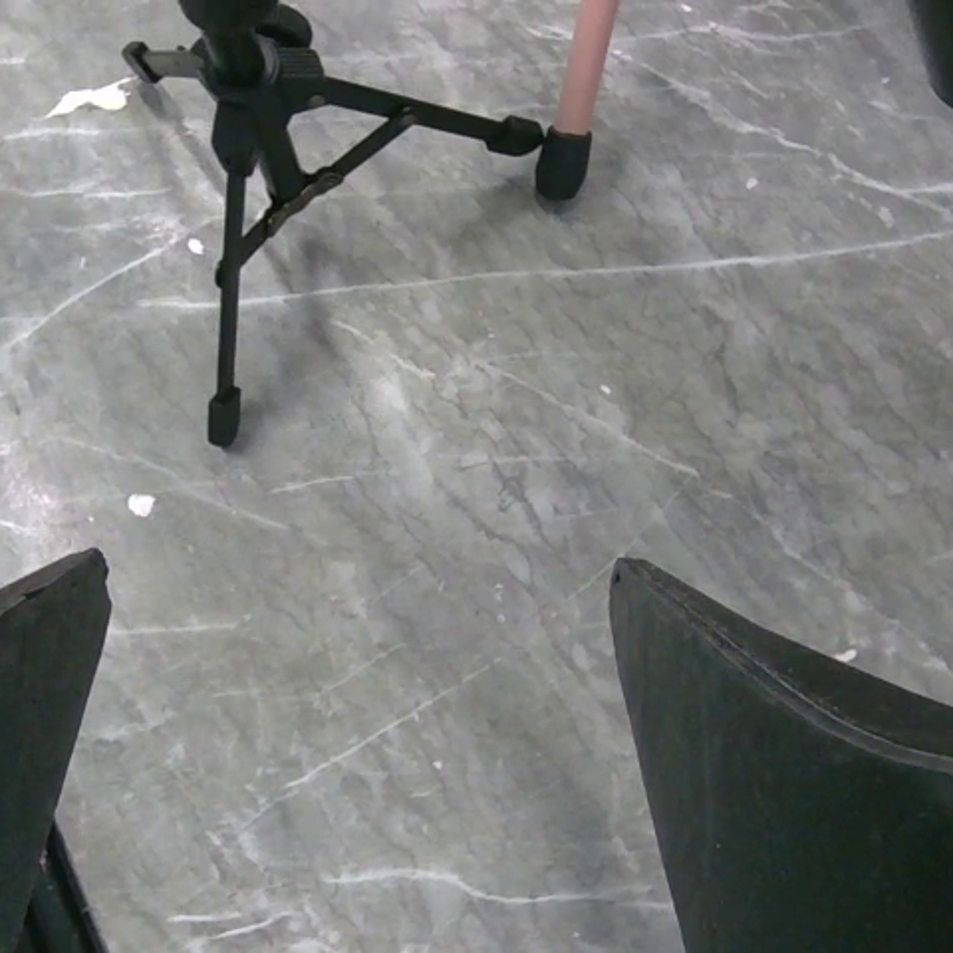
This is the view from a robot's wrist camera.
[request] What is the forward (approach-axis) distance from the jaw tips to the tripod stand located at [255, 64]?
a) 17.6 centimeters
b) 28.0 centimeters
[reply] a) 17.6 centimeters
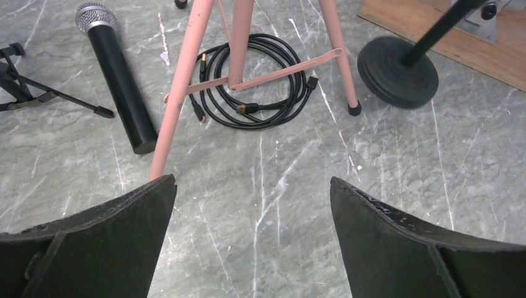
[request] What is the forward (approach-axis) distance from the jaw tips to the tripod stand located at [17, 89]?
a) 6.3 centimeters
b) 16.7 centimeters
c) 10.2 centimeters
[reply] b) 16.7 centimeters
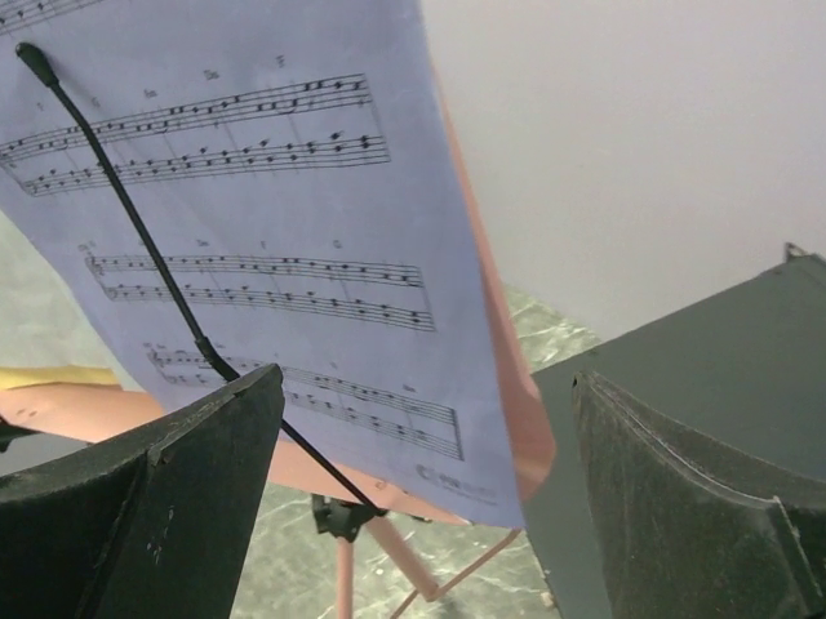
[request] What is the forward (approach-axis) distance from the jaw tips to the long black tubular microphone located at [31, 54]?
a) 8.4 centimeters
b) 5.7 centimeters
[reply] a) 8.4 centimeters
